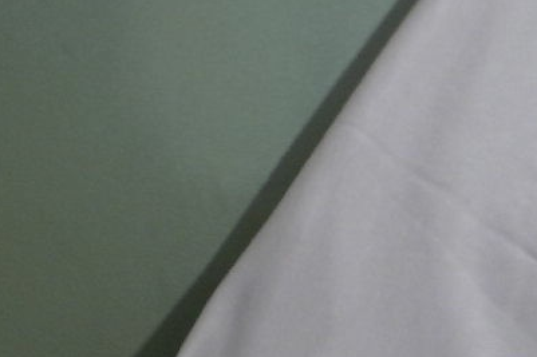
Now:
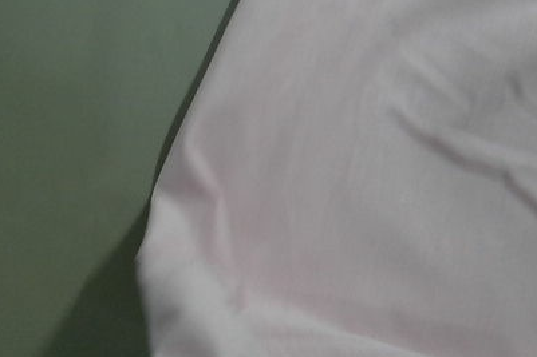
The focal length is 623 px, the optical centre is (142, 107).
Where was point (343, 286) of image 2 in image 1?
out of view
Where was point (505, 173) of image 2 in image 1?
out of view
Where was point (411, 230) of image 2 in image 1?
out of view
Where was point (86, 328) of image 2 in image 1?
out of view
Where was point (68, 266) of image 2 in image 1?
out of view
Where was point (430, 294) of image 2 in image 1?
out of view
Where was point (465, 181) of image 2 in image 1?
out of view
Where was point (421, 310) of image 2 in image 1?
out of view
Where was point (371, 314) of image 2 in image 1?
out of view
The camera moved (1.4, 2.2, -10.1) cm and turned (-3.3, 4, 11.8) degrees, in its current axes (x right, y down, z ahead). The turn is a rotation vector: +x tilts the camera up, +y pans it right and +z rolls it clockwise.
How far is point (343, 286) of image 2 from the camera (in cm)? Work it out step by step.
Match in image 1: out of view, so can't triangulate
Depth ~ 27.7 cm
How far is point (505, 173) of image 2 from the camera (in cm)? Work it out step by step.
Match in image 1: out of view, so can't triangulate
Depth ~ 29.3 cm
